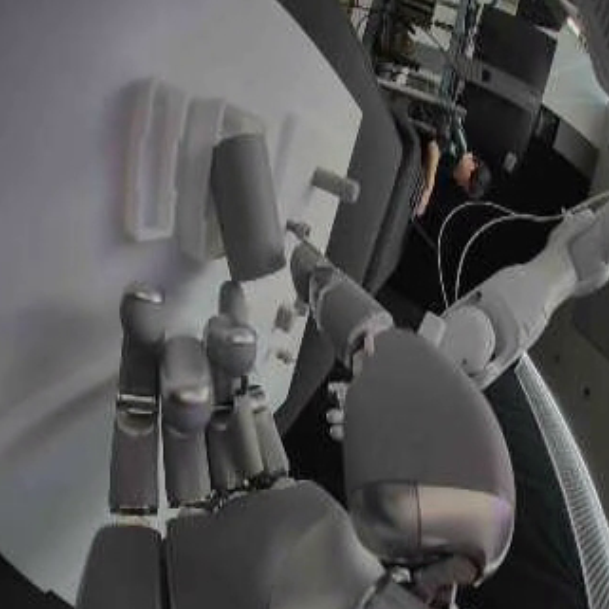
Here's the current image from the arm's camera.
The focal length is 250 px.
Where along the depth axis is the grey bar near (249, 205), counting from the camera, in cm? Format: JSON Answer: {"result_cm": 11.2}
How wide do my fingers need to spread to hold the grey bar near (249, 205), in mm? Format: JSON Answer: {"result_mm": 28}
